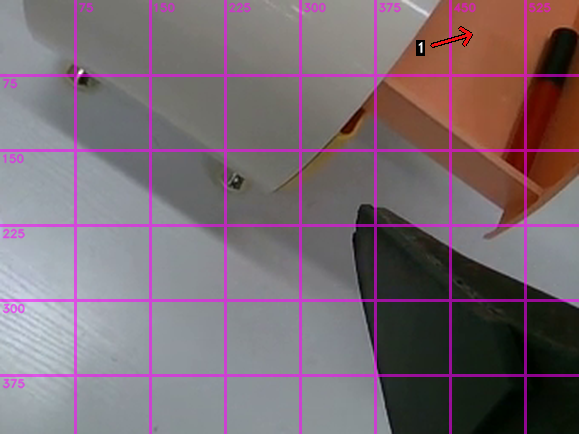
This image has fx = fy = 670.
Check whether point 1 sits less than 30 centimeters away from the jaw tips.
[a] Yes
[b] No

a

